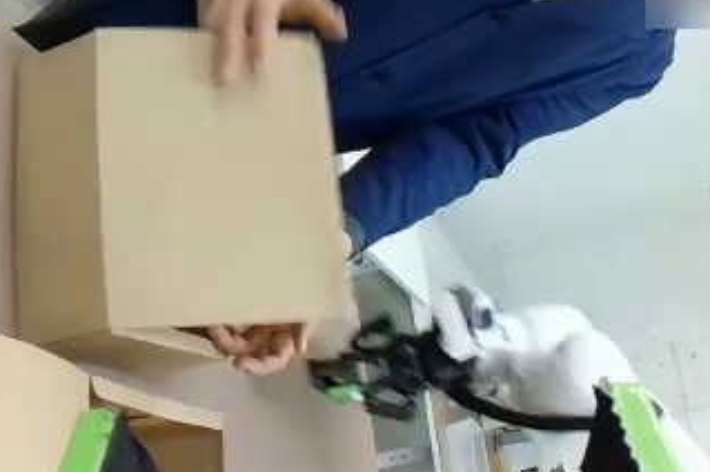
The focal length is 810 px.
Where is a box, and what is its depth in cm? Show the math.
Location: (174, 197)
Endpoints: (172, 31), (186, 361)
Apparent span = sqrt((186 - 172)^2 + (361 - 31)^2) = 330 px
Physical span ≈ 27.1 cm
Distance from the camera = focal length * physical span / apparent span = 810 * 27.1 / 330 = 66.5 cm
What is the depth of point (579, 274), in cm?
374.4
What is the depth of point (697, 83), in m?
3.177
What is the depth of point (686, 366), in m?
3.348
